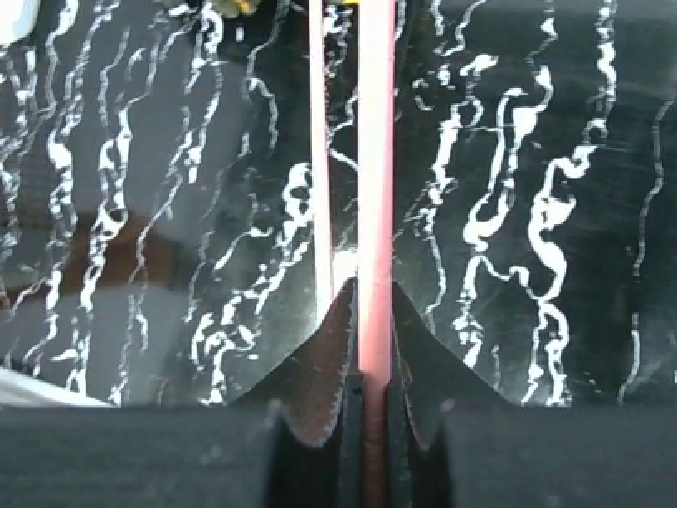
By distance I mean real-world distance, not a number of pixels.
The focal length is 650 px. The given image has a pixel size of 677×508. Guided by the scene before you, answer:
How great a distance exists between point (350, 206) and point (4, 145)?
0.319 metres

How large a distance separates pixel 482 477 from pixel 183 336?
1.537 ft

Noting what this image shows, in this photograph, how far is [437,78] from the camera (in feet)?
1.395

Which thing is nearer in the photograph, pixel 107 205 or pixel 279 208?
pixel 279 208

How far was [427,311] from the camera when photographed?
418mm

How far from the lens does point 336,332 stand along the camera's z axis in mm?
109

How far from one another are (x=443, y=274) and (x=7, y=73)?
417 millimetres

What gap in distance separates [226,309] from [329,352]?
1.248ft

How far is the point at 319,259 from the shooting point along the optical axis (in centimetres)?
44.4

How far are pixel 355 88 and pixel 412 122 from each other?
0.049m

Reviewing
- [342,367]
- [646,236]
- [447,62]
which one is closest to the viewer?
[342,367]

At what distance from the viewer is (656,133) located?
37.3 cm

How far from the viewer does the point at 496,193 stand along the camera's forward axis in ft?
1.332

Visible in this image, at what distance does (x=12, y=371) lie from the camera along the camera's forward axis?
538 millimetres

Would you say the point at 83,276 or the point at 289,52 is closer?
the point at 289,52

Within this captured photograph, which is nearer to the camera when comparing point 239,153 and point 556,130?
point 556,130

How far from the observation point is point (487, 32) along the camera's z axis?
1.360ft

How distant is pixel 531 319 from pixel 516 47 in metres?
0.174

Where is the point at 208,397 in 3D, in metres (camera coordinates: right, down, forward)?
(-0.091, 0.101, 0.472)

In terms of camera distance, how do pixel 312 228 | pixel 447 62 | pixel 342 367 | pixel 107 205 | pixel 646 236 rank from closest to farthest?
pixel 342 367, pixel 646 236, pixel 447 62, pixel 312 228, pixel 107 205

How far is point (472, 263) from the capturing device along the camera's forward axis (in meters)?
0.409

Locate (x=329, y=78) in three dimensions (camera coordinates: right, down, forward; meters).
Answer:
(-0.006, -0.124, 0.456)

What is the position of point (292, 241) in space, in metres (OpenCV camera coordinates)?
(-0.031, -0.009, 0.456)
